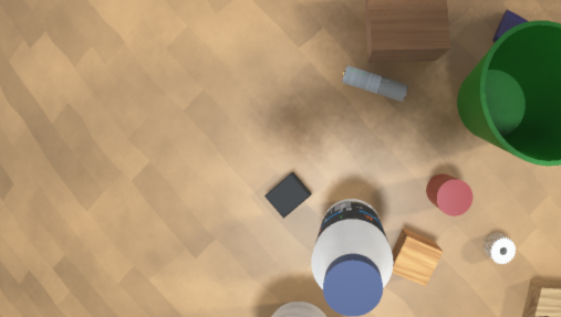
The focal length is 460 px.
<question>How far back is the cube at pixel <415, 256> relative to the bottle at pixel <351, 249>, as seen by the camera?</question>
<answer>90 mm</answer>
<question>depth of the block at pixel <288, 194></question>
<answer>356 mm</answer>
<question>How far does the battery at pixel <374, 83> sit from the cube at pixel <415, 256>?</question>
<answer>136 mm</answer>
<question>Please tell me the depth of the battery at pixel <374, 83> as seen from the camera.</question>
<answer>342 mm</answer>
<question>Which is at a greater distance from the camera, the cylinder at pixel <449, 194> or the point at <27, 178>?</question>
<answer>the point at <27, 178></answer>
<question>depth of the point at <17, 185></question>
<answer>412 mm</answer>
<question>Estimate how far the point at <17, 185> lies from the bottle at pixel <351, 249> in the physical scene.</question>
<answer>352 mm</answer>
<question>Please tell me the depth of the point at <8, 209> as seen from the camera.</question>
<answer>416 mm</answer>
